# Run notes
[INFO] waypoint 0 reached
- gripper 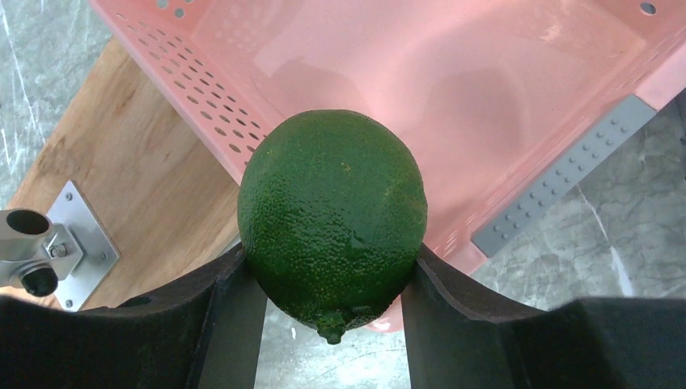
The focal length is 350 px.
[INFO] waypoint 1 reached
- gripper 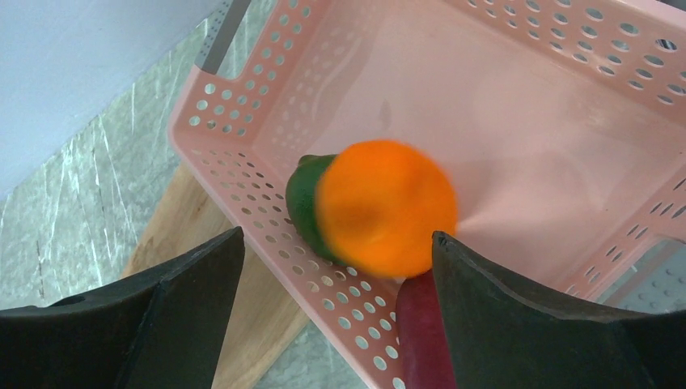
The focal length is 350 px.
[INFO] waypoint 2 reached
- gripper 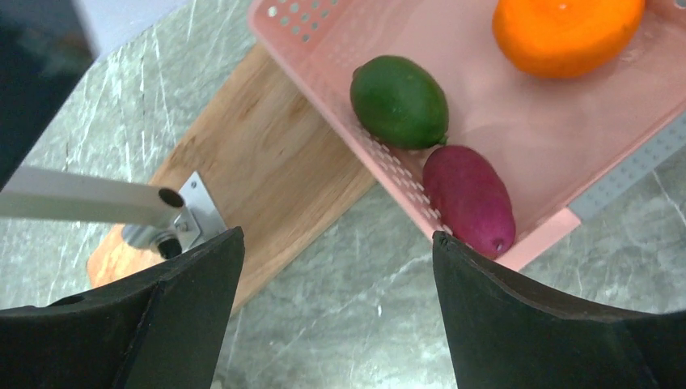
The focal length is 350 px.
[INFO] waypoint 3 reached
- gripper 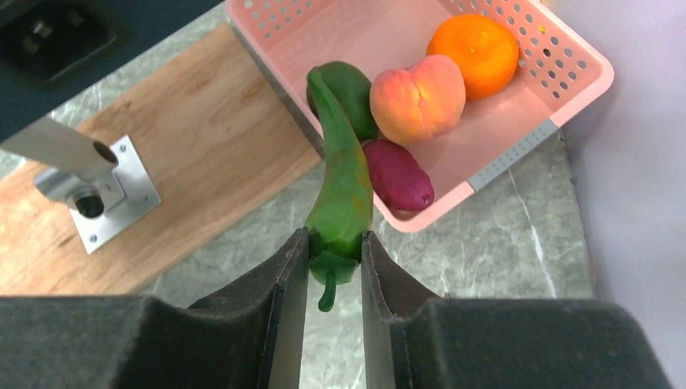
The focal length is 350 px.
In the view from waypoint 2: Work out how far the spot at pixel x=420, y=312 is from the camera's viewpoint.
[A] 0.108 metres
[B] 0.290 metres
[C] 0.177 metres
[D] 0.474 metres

B

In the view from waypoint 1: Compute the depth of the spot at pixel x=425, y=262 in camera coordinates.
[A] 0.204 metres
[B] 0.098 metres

A

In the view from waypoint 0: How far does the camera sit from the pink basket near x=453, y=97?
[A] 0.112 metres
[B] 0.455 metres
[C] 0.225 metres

C

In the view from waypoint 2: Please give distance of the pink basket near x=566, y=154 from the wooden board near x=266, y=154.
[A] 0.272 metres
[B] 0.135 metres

A

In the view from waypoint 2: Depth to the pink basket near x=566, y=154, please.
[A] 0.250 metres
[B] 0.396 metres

A

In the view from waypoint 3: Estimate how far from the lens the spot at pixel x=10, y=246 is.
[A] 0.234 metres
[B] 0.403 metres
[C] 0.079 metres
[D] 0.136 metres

B

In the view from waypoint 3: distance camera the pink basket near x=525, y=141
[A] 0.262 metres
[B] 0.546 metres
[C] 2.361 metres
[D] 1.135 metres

A

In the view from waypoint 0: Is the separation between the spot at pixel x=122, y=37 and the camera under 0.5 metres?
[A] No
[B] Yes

B

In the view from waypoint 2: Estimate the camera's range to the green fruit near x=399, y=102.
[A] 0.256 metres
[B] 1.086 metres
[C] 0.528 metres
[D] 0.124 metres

A

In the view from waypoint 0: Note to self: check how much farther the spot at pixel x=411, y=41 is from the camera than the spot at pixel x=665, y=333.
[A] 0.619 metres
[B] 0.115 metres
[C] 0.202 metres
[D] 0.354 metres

C

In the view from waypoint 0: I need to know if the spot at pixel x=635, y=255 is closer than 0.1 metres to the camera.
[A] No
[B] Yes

A

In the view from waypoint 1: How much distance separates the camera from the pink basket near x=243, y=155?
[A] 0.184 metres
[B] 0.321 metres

B

